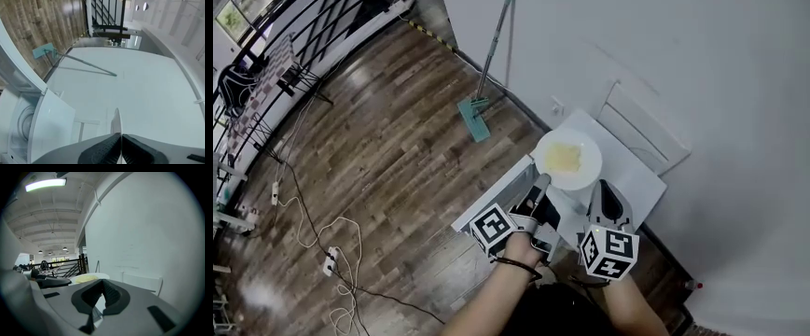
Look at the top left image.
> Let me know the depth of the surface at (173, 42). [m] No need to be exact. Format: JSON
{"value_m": 1.79}
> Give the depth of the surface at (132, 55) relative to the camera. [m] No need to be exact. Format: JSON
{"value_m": 1.08}
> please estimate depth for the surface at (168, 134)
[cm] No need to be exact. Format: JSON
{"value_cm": 34}
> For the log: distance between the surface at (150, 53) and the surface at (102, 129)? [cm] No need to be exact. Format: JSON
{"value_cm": 139}
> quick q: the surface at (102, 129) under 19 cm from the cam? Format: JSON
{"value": false}
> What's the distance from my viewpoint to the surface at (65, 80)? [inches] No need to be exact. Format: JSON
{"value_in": 33}
